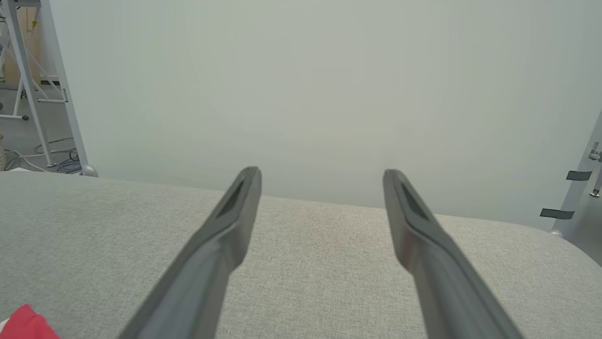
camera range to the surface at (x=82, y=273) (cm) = 34
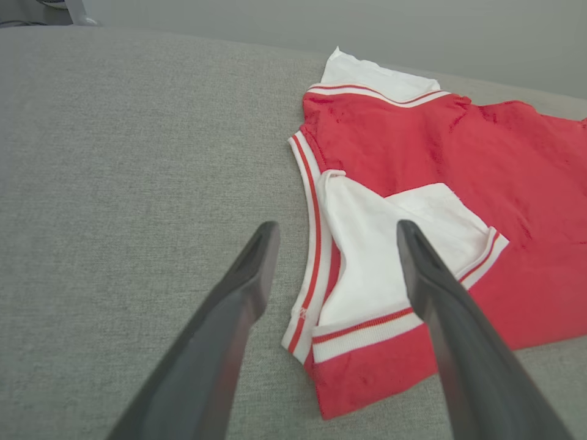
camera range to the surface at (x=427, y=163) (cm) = 25
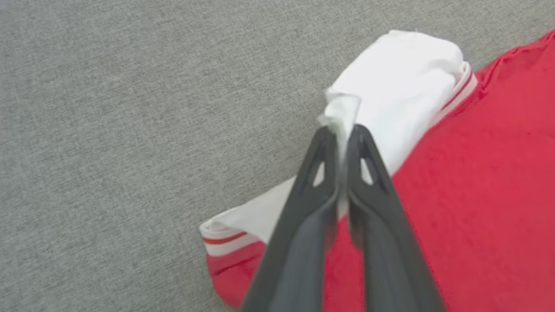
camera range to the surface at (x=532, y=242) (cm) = 19
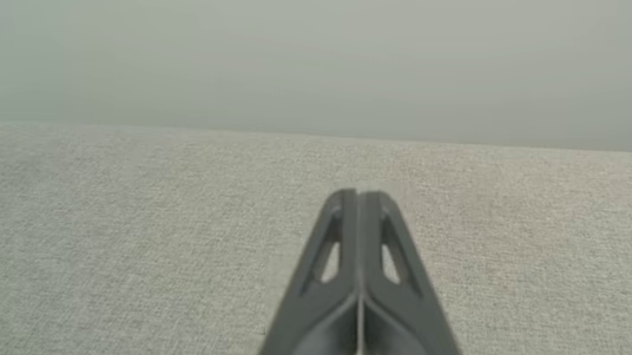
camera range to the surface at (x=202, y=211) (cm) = 38
